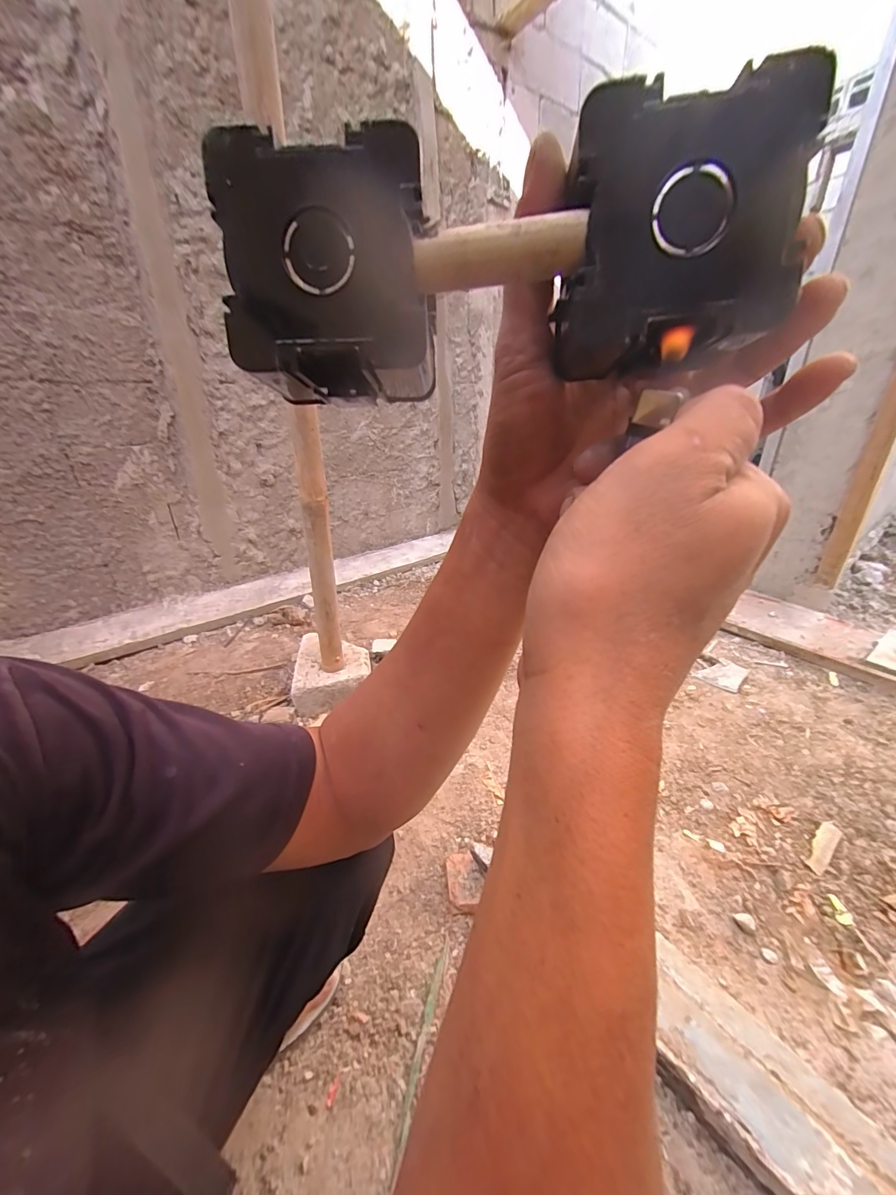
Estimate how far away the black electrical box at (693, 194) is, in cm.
13.7
